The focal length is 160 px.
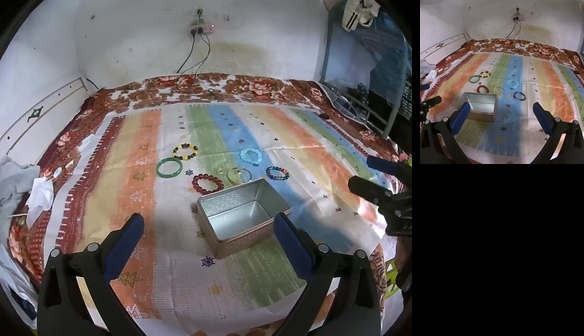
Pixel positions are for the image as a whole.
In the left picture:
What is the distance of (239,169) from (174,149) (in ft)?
0.70

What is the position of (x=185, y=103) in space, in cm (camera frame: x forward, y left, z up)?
(78.6, 12.5, 35.9)

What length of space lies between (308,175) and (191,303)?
447mm

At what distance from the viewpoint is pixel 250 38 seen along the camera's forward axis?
867mm

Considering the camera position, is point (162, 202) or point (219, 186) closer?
point (162, 202)

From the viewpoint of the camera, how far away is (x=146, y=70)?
0.96m

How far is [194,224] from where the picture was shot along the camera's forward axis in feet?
1.00

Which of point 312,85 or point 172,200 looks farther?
point 312,85

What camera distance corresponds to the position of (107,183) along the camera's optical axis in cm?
36.8

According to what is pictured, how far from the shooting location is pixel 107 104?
78.3 centimetres

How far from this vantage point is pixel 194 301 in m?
0.18

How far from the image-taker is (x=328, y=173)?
0.43 meters

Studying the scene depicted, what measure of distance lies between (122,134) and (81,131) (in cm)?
29.3

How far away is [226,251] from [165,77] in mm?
1189

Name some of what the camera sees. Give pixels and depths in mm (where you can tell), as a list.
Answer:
- thin gold bangle (238, 175)
- multicolour bead bracelet (277, 173)
- light blue bead bracelet (251, 156)
- green bangle (169, 168)
- yellow-and-dark bead bracelet (185, 152)
- floral bedspread (180, 85): 965 mm

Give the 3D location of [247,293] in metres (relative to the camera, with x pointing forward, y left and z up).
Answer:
(0.185, -0.060, -0.190)

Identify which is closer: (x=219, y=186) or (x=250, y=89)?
(x=219, y=186)

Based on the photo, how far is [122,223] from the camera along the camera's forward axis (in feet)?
0.93
